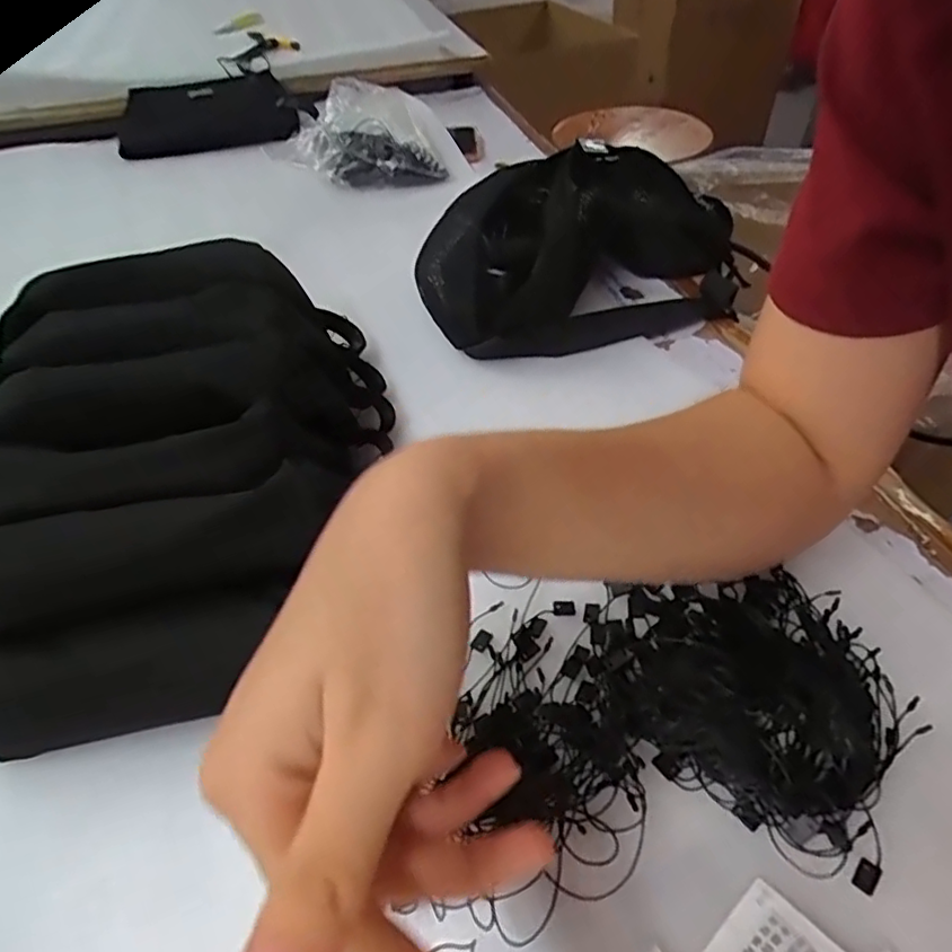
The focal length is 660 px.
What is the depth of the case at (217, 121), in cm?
68.1
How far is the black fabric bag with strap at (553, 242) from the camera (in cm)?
47.7
